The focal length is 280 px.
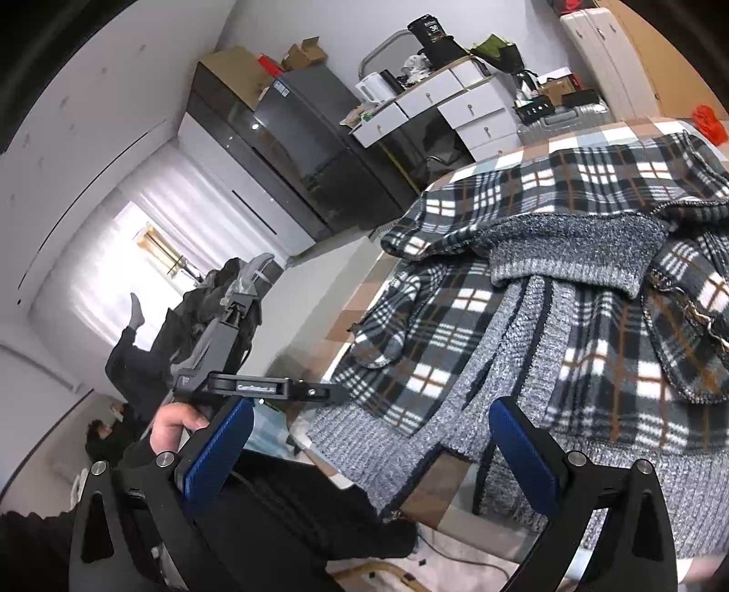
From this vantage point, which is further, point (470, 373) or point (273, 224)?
point (273, 224)

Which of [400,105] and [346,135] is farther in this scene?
[346,135]

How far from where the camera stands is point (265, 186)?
262.3cm

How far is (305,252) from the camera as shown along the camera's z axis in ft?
10.575

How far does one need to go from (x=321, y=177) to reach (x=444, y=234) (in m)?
2.034

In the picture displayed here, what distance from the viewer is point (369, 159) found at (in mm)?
1793

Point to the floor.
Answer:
(471,575)

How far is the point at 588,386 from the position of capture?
0.464ft

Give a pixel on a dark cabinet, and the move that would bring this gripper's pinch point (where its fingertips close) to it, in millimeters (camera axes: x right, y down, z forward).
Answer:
[296,136], offset (-586, -1411, 1644)

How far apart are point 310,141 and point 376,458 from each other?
7.110 feet

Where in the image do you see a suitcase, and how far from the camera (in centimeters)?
[566,118], 73.6 centimeters

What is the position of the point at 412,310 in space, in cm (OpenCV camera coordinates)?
(4.6, -0.6, 33.0)

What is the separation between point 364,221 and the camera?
2.316 metres

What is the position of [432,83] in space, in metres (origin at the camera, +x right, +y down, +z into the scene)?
(0.323, -1.265, 1.107)

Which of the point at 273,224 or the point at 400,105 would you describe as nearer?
the point at 400,105

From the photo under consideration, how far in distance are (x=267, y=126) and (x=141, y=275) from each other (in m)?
2.407

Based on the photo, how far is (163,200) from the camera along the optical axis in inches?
98.89

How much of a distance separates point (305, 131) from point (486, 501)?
223.3cm

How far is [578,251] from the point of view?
0.649 feet

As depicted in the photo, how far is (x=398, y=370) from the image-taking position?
29.3 cm
